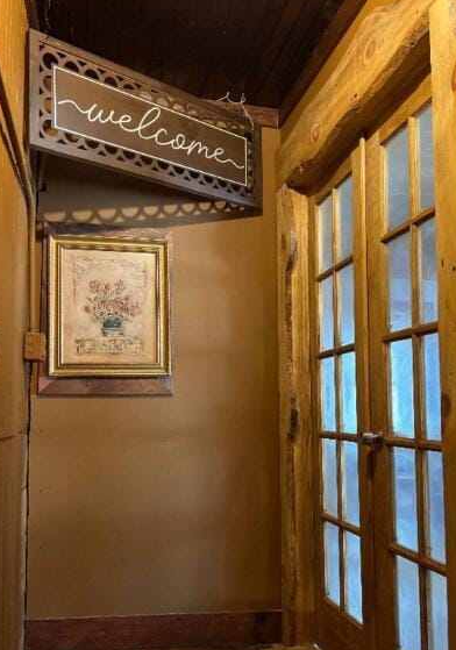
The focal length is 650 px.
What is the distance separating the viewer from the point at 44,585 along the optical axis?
8.06ft

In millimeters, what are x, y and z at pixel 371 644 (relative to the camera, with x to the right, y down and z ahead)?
(432, 963, 1934)

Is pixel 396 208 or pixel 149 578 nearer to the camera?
pixel 396 208

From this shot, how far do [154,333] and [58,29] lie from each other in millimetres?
1191

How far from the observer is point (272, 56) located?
254cm

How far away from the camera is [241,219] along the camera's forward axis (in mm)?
2810

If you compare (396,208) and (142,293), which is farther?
(142,293)

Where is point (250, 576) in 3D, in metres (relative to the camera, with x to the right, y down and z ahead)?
(0.09, 1.02, 2.63)

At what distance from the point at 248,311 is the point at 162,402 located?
1.75 feet

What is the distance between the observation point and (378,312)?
1.97 metres

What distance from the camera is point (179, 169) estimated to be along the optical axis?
249 centimetres

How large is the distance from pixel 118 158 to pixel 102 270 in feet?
1.69

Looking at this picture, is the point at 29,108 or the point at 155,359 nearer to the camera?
the point at 29,108

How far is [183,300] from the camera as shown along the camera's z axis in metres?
2.73

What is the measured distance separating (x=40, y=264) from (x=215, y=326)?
0.75 meters

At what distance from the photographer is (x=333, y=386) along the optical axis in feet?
7.83

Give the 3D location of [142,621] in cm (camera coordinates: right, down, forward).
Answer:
(-33, 116, 250)

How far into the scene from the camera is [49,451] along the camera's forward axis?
2.53 m

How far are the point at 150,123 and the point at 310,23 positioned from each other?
2.20 feet

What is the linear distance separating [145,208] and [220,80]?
606mm

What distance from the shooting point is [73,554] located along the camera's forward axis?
2496 mm
